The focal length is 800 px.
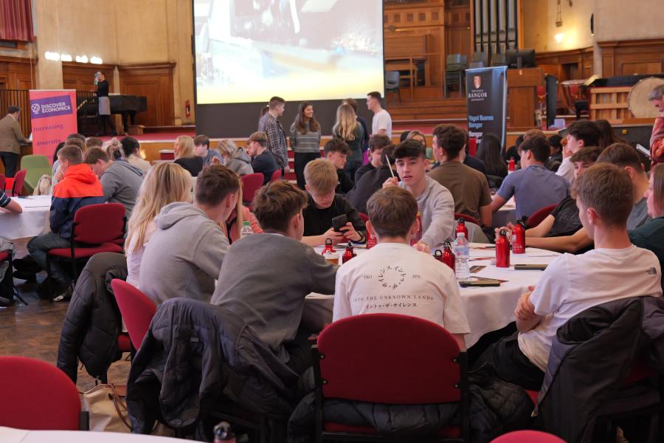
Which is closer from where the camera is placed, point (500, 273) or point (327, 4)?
point (500, 273)

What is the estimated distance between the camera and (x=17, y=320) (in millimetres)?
5965

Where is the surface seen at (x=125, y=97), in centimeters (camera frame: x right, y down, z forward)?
(-456, -274, 1755)

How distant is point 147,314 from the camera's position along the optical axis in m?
3.04

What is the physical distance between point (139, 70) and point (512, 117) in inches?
393

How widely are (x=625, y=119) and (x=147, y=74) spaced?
1230 centimetres

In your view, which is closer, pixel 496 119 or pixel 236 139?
pixel 496 119

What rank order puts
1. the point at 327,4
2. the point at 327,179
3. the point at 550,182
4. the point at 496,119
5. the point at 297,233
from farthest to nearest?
the point at 327,4
the point at 496,119
the point at 550,182
the point at 327,179
the point at 297,233

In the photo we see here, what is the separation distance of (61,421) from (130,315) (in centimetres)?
113

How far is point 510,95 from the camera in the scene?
13781mm

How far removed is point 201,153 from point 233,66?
232 inches

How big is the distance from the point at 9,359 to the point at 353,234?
8.46ft

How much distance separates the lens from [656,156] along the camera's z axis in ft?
20.6

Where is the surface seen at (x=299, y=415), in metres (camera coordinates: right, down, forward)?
(-0.11, 0.63, 2.61)

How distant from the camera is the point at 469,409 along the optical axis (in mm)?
2500

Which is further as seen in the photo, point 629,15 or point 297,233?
point 629,15

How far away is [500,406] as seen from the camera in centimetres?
258

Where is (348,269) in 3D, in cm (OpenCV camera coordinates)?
(6, 17, 279)

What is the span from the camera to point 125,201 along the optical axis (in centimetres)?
695

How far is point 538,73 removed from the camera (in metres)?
13.4

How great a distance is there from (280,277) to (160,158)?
12.8 metres

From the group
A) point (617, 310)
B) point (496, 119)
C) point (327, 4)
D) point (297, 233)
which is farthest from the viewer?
point (327, 4)

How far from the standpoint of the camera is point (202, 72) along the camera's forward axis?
599 inches
